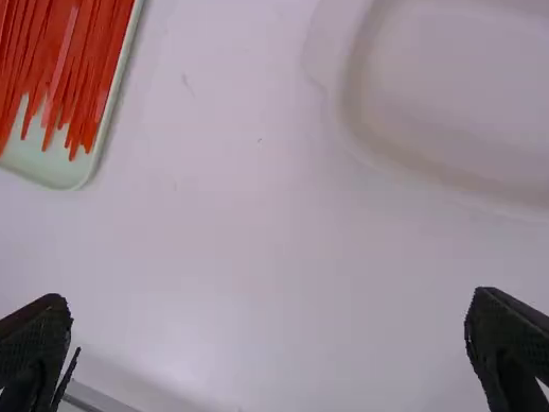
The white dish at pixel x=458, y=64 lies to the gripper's right.
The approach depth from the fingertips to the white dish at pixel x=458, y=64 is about 22 centimetres.
